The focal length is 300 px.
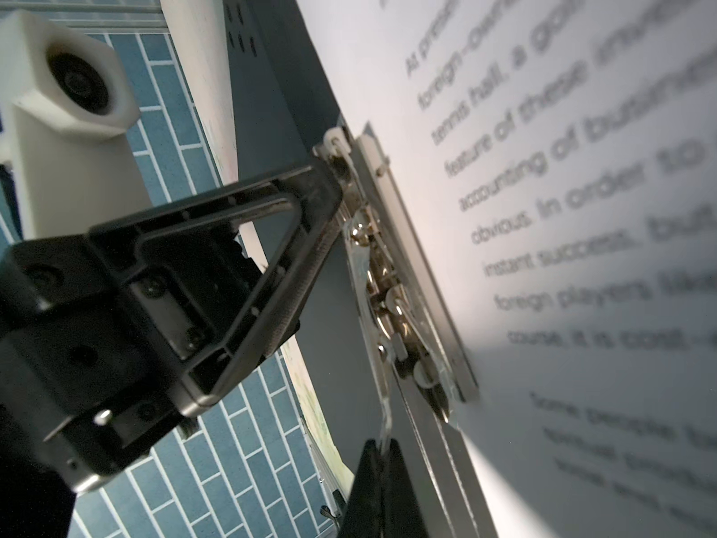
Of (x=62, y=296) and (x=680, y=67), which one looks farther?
(x=62, y=296)

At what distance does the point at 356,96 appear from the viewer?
0.080 meters

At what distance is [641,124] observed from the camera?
1.37 inches

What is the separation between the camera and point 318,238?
0.312 feet

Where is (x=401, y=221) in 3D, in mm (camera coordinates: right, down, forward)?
(12, -12, 81)

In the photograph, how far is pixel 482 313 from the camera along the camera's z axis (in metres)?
0.067

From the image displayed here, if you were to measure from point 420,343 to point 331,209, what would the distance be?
47mm

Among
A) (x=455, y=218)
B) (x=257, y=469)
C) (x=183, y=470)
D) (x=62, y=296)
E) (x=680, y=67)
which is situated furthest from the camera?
(x=257, y=469)

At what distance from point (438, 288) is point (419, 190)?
24mm

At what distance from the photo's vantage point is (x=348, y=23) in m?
0.073

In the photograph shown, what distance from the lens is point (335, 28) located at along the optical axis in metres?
0.078

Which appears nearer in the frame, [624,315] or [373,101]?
[624,315]

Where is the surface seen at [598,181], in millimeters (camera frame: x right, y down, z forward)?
(33, -11, 40)

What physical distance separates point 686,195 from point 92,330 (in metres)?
0.132

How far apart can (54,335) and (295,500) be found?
76.4 centimetres

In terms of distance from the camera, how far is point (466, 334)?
7.5 centimetres

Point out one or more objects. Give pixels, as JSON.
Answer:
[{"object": "metal clip", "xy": [387, 279]}]

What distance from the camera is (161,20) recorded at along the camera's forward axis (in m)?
0.529
